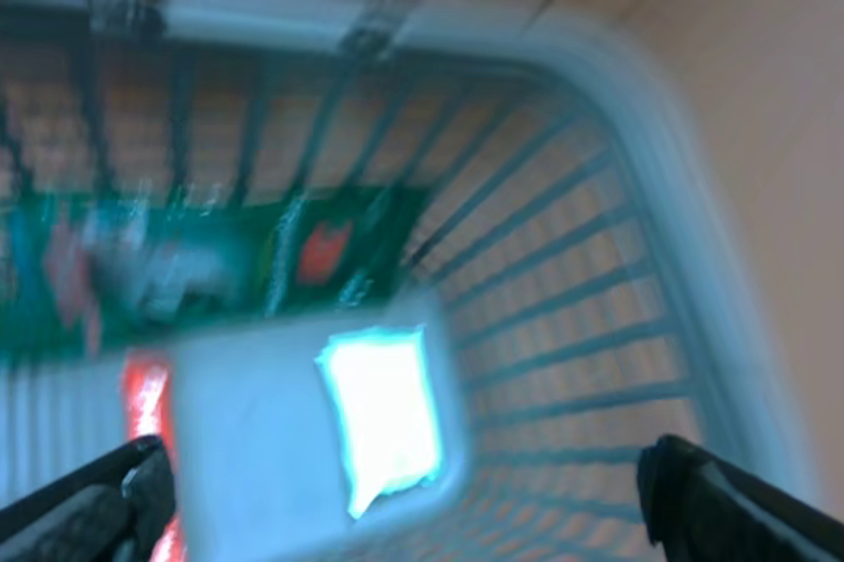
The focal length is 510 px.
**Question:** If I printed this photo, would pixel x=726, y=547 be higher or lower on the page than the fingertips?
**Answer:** lower

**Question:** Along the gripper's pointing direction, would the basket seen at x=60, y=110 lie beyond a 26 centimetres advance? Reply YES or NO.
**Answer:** NO

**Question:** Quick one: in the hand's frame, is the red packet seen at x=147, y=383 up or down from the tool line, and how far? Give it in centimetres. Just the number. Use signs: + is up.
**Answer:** -15.1

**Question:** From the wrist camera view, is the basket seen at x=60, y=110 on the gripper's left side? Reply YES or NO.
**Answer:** YES

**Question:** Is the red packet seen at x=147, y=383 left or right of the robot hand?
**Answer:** left

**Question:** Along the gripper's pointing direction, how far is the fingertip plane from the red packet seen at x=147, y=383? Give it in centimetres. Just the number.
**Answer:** 22.0

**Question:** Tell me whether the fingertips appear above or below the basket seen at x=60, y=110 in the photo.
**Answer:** below

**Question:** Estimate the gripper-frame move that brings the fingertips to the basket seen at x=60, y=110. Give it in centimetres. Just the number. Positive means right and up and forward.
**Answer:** [-15.4, 4.3, 15.8]

